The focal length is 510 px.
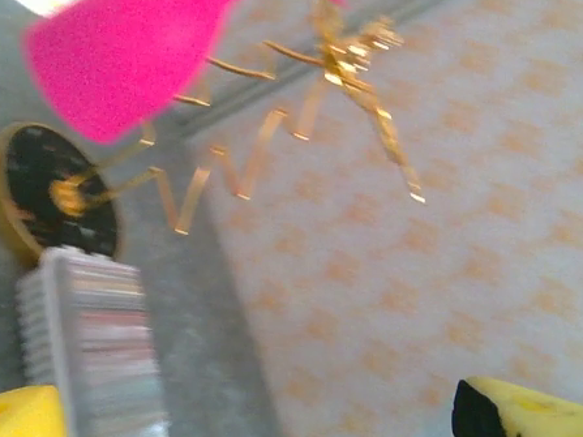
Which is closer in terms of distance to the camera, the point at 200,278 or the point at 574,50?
the point at 200,278

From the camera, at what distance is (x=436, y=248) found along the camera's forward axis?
29.59 inches

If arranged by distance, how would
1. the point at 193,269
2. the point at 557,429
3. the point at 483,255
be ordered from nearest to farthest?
1. the point at 557,429
2. the point at 193,269
3. the point at 483,255

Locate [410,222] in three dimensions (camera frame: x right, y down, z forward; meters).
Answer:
(0.174, 0.006, 0.770)

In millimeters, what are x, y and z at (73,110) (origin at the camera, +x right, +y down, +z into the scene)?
(-126, -63, 288)

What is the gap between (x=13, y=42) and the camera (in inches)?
20.18

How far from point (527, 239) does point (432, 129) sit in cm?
20.5

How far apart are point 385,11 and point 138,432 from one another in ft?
2.288

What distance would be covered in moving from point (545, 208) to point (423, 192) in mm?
162

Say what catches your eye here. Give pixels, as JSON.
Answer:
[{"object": "pink glass", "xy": [124, 52]}]

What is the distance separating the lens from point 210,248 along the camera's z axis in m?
0.763

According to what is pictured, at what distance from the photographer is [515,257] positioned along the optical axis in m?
0.717

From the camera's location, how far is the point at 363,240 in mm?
787

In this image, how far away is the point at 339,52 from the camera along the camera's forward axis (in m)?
0.381

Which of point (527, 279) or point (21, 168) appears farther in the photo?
point (527, 279)

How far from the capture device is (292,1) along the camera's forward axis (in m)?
0.739

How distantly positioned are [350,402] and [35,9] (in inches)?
26.05

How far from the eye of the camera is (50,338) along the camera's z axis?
1.147 ft
